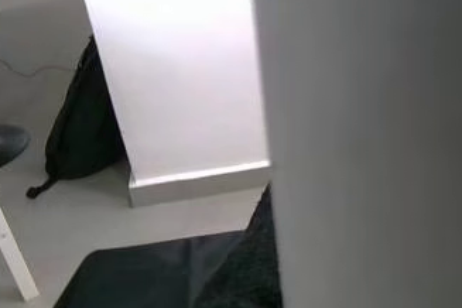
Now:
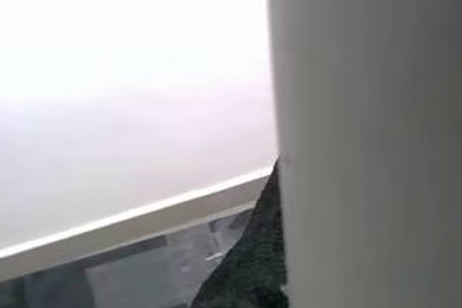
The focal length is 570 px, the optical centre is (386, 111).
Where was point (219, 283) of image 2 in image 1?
on the gripper
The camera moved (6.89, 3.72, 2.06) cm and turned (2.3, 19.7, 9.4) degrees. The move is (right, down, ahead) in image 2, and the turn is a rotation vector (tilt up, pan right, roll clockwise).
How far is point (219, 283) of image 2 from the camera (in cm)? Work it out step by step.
Match in image 1: it moves with the camera, so can't triangulate
Estimated depth ≈ 6.9 cm
